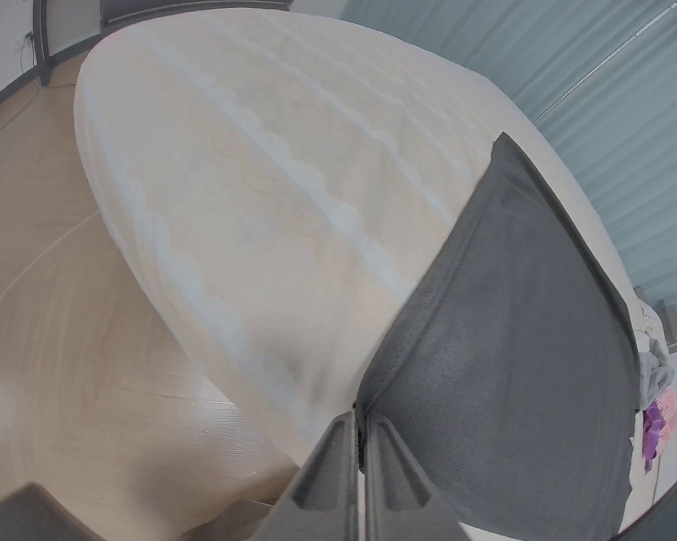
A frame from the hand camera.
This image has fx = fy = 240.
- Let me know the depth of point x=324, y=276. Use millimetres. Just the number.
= 106
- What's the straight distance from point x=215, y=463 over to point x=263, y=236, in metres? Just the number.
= 0.51
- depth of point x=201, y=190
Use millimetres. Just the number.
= 105
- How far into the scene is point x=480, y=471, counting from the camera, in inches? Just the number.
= 4
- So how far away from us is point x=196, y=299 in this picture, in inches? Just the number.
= 4
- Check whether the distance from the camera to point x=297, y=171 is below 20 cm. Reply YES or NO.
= YES
